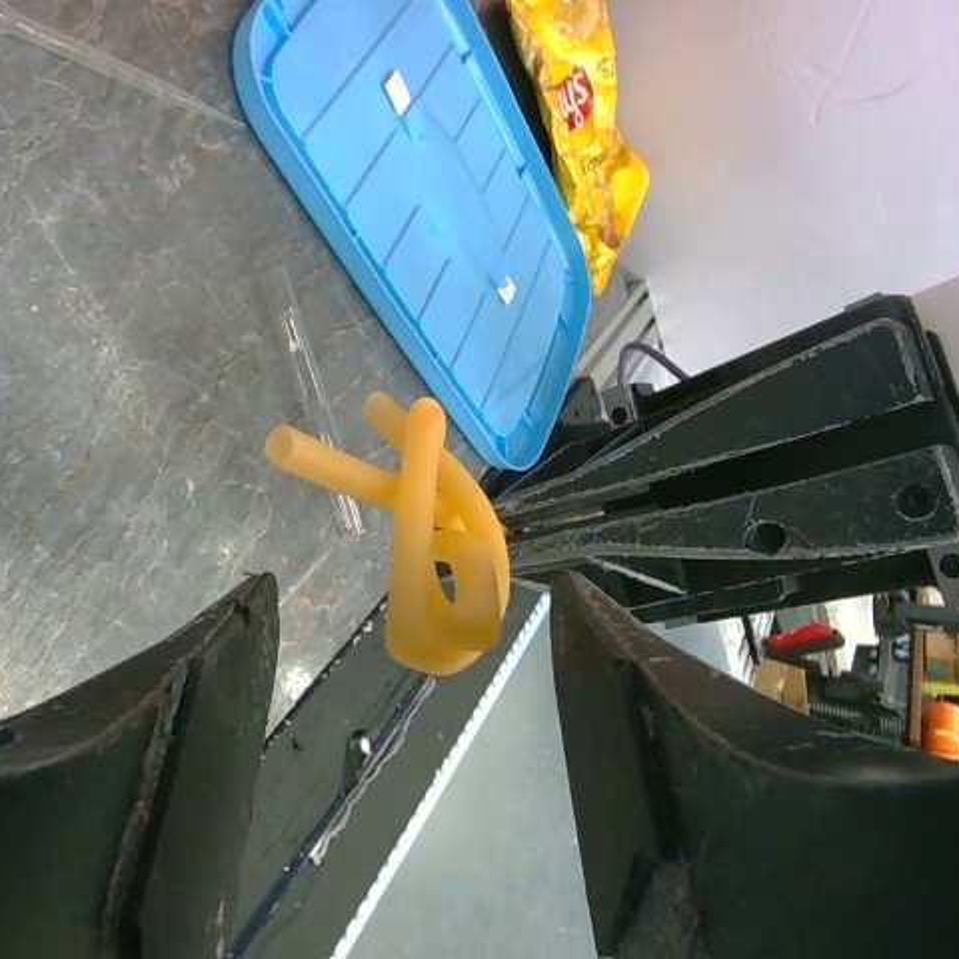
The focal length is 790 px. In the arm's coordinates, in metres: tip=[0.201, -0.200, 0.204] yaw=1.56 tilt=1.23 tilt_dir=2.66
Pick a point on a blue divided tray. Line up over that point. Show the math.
Blue divided tray: pixel (430, 190)
Going straight down, the gripper lands at: (410, 585)
Gap right in the picture ≈ 0.257 m
Gap up in the picture ≈ 0.251 m
Picture right, in the arm's axes = (cos(yaw), sin(yaw)) = (cos(1.56), sin(1.56)) = (0.011, 1.000)
Picture up, in the arm's axes = (-sin(yaw), cos(yaw)) = (-1.000, 0.011)
Move = gap right × picture right + gap up × picture up = 0.257 × (0.011, 1.000) + 0.251 × (-1.000, 0.011) = (-0.248, 0.260) m
Target = tip + move = (0.201, -0.200) + (-0.248, 0.260) = (-0.047, 0.060) m
Length of the move = √((-0.248)² + 0.260²) = 0.359 m
Lined up to begin with (within 0.02 m)? 0.359 ≥ 0.02, so no
